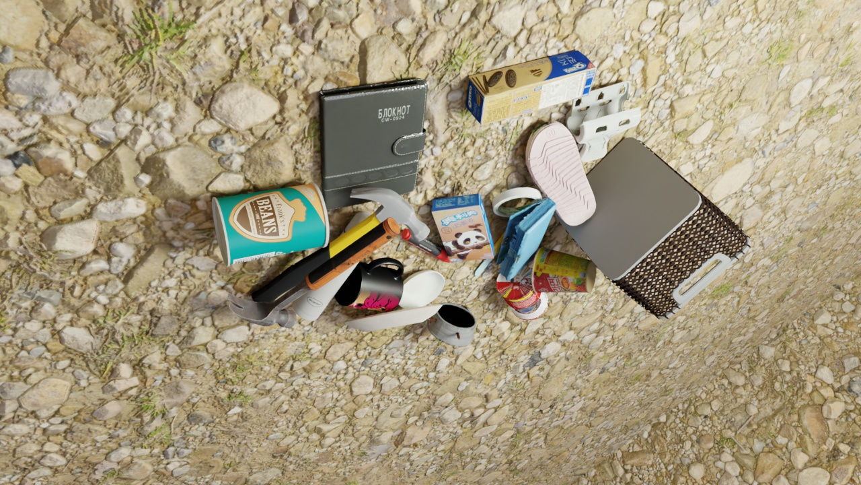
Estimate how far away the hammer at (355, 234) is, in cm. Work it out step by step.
Edges: (251, 299), (436, 246)
Physical size parallel to the image plane: about 31.2 cm
Size in pixels = sqrt((436 - 251)^2 + (299 - 246)^2) = 192 px
Focal length: about 620 px
Distance from the camera = focal length * physical size / size in pixels = 620 * 31.2 / 192 = 100.8 cm
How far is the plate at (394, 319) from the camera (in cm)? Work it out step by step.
Edges: (346, 324), (442, 305)
Physical size parallel to the image plane: about 18.7 cm
Size in pixels = sqrt((442 - 346)^2 + (324 - 305)^2) = 98 px
Distance from the camera = focal length * physical size / size in pixels = 620 * 18.7 / 98 = 118.3 cm
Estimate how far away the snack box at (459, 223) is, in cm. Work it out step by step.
Edges: (454, 196), (470, 260)
Physical size parallel to the image plane: about 12.1 cm
Size in pixels = sqrt((470 - 454)^2 + (260 - 196)^2) = 66 px
Distance from the camera = focal length * physical size / size in pixels = 620 * 12.1 / 66 = 113.7 cm
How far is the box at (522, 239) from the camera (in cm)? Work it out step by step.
Edges: (545, 198), (507, 280)
Physical size parallel to the image plane: about 17.8 cm
Size in pixels = sqrt((545 - 507)^2 + (280 - 198)^2) = 90 px
Distance from the camera = focal length * physical size / size in pixels = 620 * 17.8 / 90 = 122.6 cm
